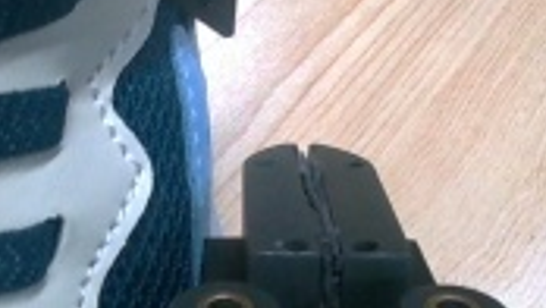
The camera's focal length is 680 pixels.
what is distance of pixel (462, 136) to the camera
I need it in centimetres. 16.3 cm
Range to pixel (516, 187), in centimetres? 16.2 cm
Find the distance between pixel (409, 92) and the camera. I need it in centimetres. 16.4 cm
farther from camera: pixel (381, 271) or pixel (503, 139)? pixel (503, 139)
